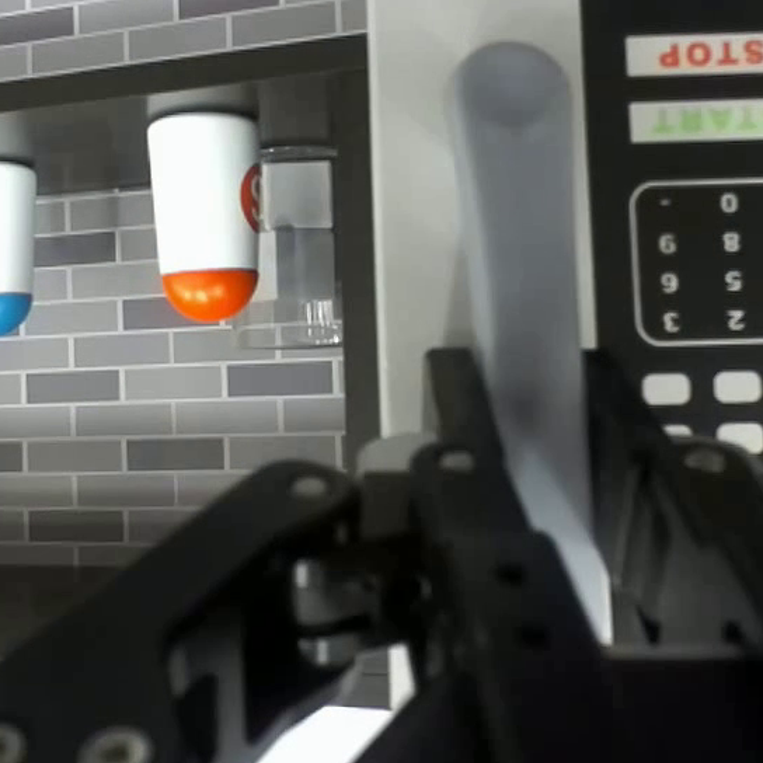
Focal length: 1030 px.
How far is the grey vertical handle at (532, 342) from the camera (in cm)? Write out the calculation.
Actual size ≈ 1.6 cm
Endpoints: (474, 347), (579, 339)
Apparent size = √((579 − 474)² + (347 − 339)²) = 105 px
Depth = focal length × actual size / apparent size = 1030 × 1.6 / 105 = 15.7 cm
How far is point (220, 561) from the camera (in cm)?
10.6
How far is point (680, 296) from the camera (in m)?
0.17
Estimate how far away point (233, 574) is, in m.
0.10
